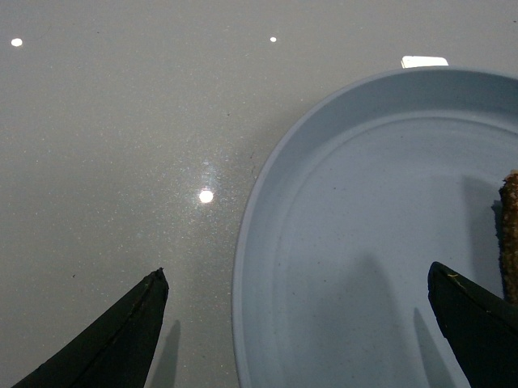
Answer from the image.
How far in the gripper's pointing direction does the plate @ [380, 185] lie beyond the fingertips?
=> about 4.8 centimetres
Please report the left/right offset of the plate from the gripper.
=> 4.5 centimetres right
